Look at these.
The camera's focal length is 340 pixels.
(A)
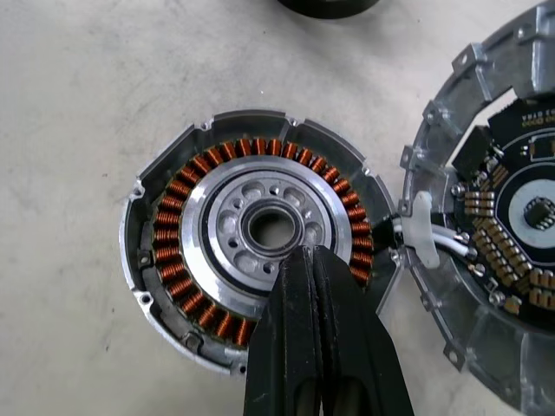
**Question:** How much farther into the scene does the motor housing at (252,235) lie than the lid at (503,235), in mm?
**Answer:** 36 mm

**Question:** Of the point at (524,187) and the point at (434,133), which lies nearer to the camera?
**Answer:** the point at (524,187)

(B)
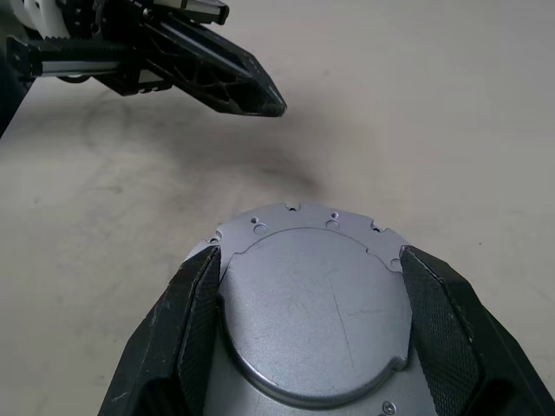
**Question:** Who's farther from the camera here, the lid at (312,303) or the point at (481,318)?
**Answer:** the lid at (312,303)

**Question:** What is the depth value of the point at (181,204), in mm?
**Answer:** 197 mm

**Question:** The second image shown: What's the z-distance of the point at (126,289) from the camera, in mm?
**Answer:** 156 mm

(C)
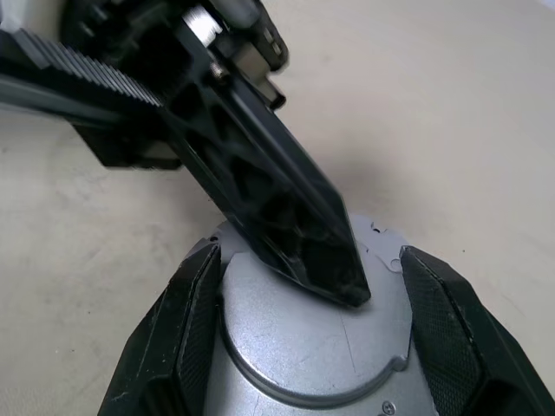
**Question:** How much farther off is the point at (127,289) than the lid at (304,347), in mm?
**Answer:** 44 mm

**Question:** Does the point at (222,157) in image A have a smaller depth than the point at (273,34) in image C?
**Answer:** no

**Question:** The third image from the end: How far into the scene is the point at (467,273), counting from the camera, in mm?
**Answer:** 96 mm

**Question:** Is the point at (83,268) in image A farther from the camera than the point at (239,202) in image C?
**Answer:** yes

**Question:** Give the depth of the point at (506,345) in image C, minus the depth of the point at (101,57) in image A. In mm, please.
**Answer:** -87 mm

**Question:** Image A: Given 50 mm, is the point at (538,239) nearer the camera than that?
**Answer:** no

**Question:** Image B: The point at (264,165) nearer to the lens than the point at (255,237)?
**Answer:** no

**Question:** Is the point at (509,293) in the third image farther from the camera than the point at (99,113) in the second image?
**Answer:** no

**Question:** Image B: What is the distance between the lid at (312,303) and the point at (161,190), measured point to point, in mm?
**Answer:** 140 mm

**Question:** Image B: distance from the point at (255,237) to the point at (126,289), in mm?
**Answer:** 81 mm

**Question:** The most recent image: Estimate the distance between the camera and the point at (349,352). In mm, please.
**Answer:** 86 mm

